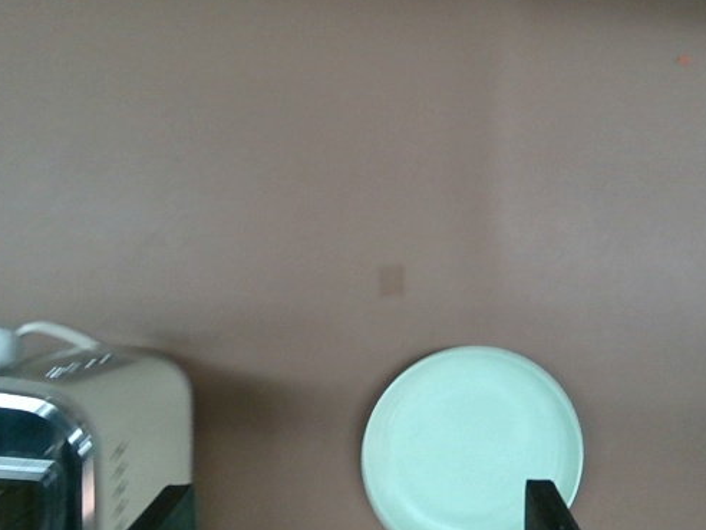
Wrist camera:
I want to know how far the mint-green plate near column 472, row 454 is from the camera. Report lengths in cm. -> It's roughly 50.4 cm from the lens.
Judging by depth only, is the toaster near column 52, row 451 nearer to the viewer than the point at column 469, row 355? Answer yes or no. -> yes
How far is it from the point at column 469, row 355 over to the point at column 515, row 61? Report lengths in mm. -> Estimated: 279 mm.
